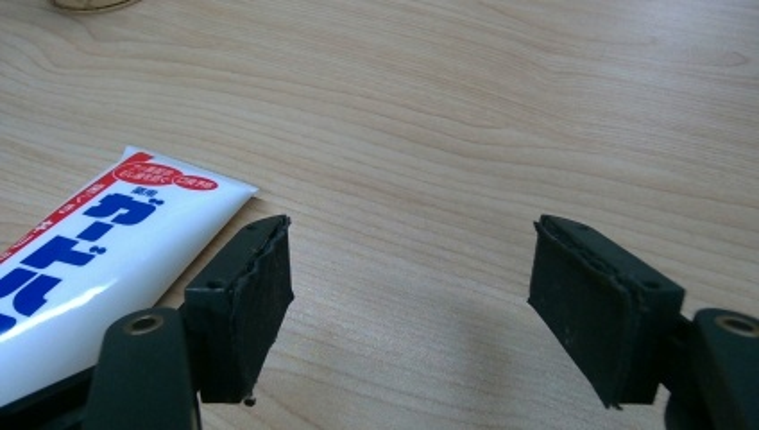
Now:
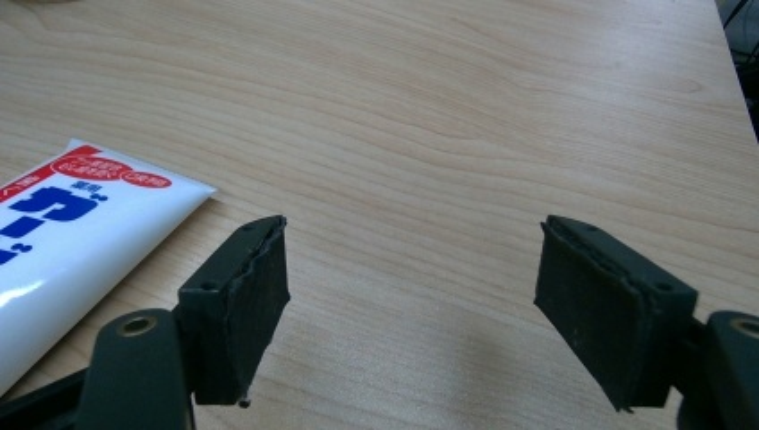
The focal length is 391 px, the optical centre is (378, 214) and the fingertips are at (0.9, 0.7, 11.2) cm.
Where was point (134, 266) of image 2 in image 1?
[190, 263]
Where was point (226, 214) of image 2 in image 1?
[267, 211]
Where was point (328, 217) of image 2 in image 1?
[362, 211]
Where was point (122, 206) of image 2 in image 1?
[176, 209]
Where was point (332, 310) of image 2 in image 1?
[369, 300]
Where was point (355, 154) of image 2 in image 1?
[385, 149]
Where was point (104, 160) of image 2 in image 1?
[157, 166]
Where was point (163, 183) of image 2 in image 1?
[211, 185]
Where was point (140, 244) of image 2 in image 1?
[193, 243]
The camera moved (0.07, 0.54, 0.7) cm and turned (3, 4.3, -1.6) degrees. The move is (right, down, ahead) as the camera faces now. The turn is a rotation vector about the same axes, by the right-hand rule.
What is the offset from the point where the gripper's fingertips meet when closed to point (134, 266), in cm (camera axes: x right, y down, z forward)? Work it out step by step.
Same point in image 1: (190, 263)
Lens distortion: small
Corrected for the turn = (190, 263) rotated by (-3, -4.3, 1.6) degrees = (149, 280)
Shift in x = 149 - 134 = 15 px
Pixels from centre = 149 - 378 = -229 px
Depth = (focal length · move right - pixels from centre · move ahead) / shift = (391 · 0.07 - (-229) · 0.7) / 15 = (27.37 - (-160.3)) / 15 = 187.67 / 15 = 12.5 cm
Right of the camera = (x - centre x) · depth / focal length = (134 - 378) · 12.5 / 391 = -7.8 cm
Down from the camera = (y - centre y) · depth / focal length = (266 - 214) · 12.5 / 391 = 1.7 cm
Offset = (right, down, depth) - fingertips = (-7.8, 1.7, 12.5) - (0.9, 0.7, 11.2) = (-8.7, 1.0, 1.3) cm
Between the fingers? no
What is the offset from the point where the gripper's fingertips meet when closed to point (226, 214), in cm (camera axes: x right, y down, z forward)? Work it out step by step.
Same point in image 1: (267, 211)
Lens distortion: small
Corrected for the turn = (267, 211) rotated by (-3, -4.3, 1.6) degrees = (234, 228)
Shift in y = 228 - 214 = 14 px
Pixels from centre = 228 - 214 = 14 px
Depth = (focal length · move down - pixels from centre · move ahead) / shift = (391 · 0.54 - 14 · 0.7) / 14 = (211.14 - 9.8) / 14 = 201.34 / 14 = 14.4 cm
Right of the camera = (x - centre x) · depth / focal length = (226 - 378) · 14.4 / 391 = -5.6 cm
Down from the camera = (y - centre y) · depth / focal length = (214 - 214) · 14.4 / 391 = 0.0 cm
Offset = (right, down, depth) - fingertips = (-5.6, 0.0, 14.4) - (0.9, 0.7, 11.2) = (-6.5, -0.7, 3.2) cm
Between the fingers? no
